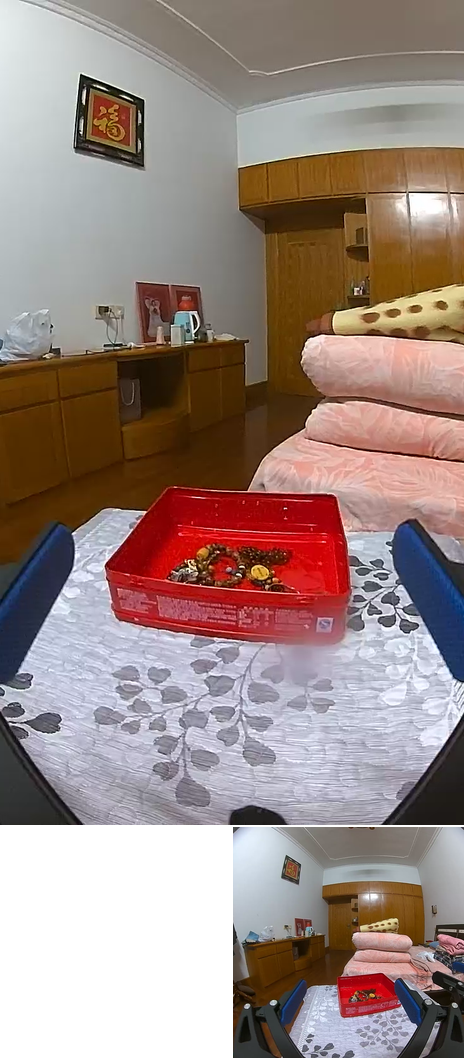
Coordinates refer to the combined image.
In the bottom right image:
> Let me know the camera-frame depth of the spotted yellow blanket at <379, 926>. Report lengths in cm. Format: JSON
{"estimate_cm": 114.3}
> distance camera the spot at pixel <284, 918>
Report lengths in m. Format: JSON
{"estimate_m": 2.074}
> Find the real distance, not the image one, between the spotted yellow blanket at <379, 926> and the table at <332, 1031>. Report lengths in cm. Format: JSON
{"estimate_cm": 106.7}
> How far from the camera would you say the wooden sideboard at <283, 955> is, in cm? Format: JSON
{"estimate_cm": 153.8}
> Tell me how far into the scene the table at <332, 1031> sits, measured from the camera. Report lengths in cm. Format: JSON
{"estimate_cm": 25.2}
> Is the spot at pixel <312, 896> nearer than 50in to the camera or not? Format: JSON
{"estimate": false}
